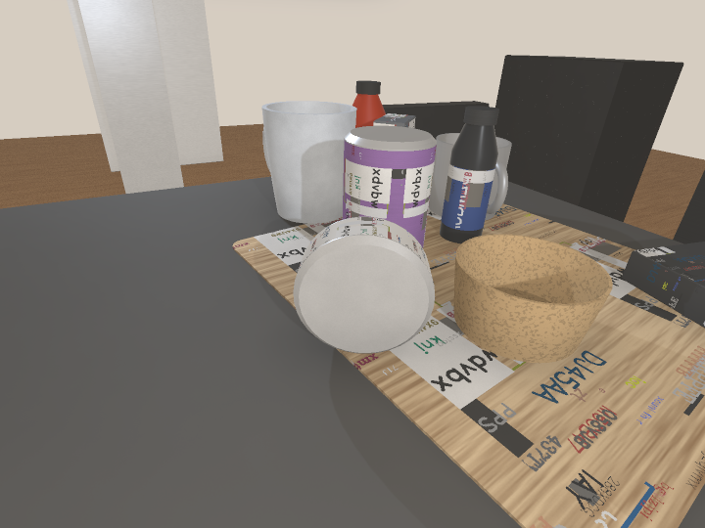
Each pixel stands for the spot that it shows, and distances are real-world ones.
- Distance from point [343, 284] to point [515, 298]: 10.2 centimeters
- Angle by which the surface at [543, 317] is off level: 84 deg
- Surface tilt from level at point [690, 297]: 90 deg
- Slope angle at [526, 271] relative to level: 83 deg
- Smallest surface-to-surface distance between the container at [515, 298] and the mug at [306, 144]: 17.6 centimeters
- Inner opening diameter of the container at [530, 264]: 9.5 centimeters
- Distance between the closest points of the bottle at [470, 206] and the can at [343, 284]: 15.6 centimeters
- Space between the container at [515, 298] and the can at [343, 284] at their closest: 2.3 centimeters
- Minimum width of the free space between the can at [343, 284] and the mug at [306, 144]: 17.3 centimeters
